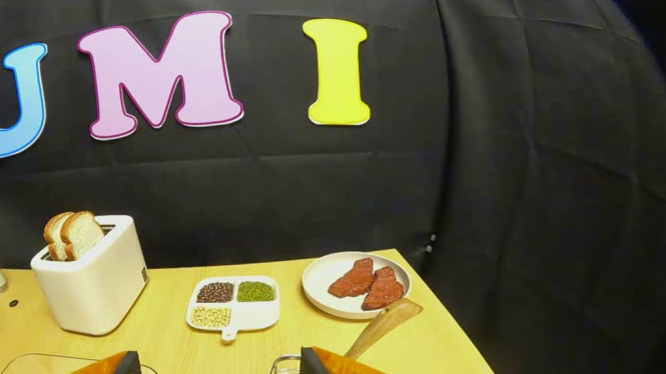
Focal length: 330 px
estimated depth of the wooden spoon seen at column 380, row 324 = 251 millimetres
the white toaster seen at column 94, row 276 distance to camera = 358 millimetres
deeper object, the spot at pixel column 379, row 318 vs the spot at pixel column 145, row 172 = the spot at pixel column 145, row 172
